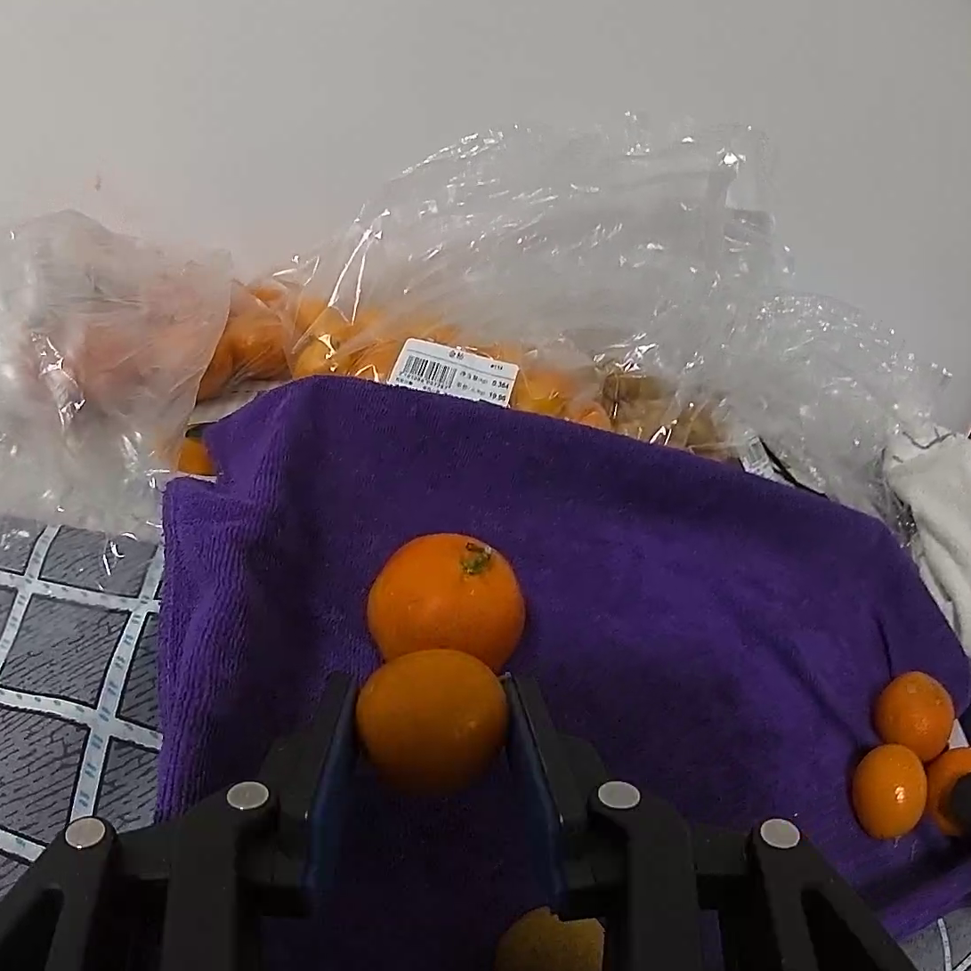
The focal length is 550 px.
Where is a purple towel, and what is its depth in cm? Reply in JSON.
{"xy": [718, 624], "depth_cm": 19.9}
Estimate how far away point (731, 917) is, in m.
0.063
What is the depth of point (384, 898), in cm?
10.5
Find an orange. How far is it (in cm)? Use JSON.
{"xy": [432, 716], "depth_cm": 10.5}
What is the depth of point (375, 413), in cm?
19.8
